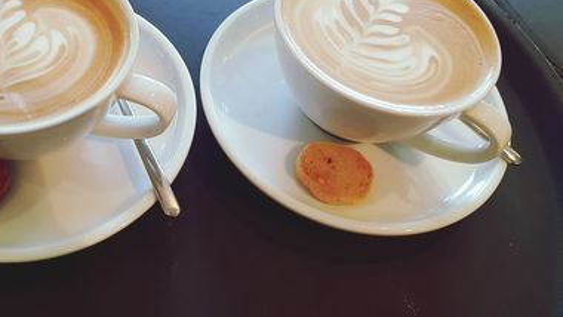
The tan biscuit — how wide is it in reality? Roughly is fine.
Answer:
36 millimetres, roughly.
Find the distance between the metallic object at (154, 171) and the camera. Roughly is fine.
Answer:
About 374 millimetres from the camera.
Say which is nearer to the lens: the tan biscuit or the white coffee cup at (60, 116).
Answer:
The white coffee cup is closer to the camera.
